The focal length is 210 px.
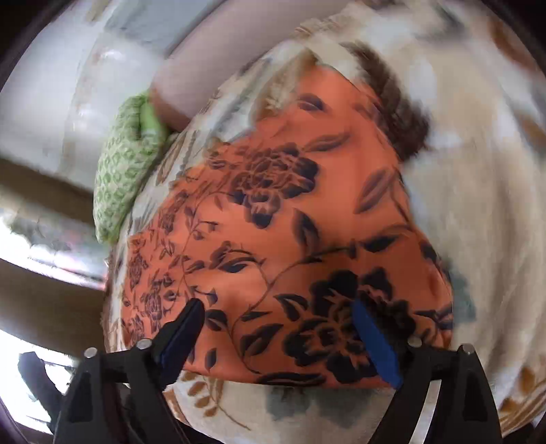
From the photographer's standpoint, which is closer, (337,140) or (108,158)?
(337,140)

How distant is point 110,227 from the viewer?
65.4 cm

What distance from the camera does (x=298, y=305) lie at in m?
0.117

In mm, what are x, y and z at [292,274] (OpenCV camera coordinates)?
(12, 32, 128)

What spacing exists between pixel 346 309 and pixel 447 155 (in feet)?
0.380

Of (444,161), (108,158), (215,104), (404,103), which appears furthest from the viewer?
(108,158)

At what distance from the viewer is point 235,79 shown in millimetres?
458

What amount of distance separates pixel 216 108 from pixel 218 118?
75mm

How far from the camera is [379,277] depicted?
9.9 centimetres

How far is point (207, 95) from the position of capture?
524 mm

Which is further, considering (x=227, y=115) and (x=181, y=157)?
(x=181, y=157)

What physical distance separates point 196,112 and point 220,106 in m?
0.205

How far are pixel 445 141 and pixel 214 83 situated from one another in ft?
1.966

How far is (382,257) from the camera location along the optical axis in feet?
0.336

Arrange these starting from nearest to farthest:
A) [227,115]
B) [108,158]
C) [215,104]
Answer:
1. [227,115]
2. [215,104]
3. [108,158]

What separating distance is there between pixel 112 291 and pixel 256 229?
738 millimetres

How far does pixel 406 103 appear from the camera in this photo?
12.5 cm

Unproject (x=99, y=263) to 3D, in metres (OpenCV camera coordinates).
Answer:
(-1.021, 0.218, 0.904)

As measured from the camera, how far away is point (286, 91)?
0.820ft

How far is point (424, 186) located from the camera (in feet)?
0.335

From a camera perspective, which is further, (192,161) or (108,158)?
(108,158)

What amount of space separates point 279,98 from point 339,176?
18.7 centimetres

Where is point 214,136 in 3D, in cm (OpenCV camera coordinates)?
(-10.6, -15.8, 35.2)
